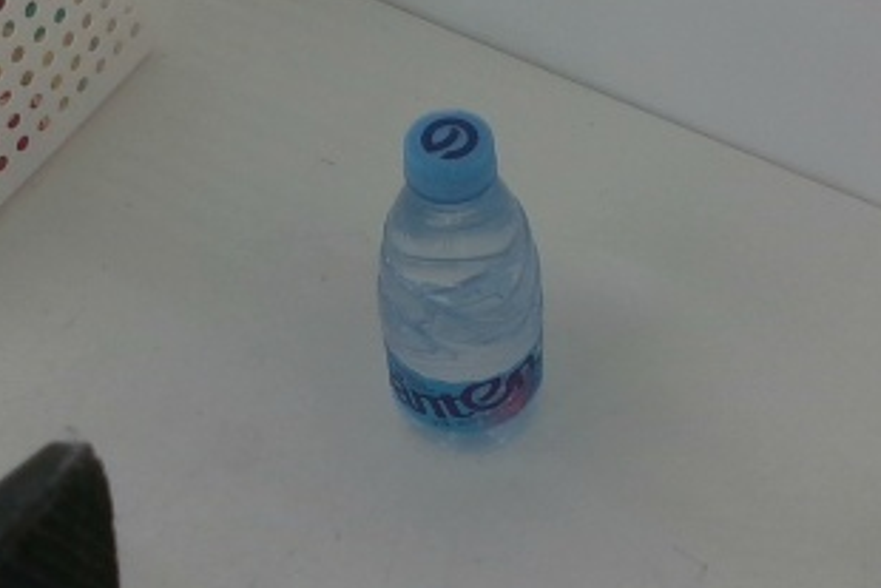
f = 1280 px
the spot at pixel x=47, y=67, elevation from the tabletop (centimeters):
5.2
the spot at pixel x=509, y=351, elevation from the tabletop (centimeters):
7.2
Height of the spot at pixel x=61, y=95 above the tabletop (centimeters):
2.6
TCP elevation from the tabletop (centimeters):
38.7
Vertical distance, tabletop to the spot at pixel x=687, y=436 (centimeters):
0.0
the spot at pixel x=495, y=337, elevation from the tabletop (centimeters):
8.7
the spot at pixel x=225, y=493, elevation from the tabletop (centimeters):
0.0
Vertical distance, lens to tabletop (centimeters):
49.9
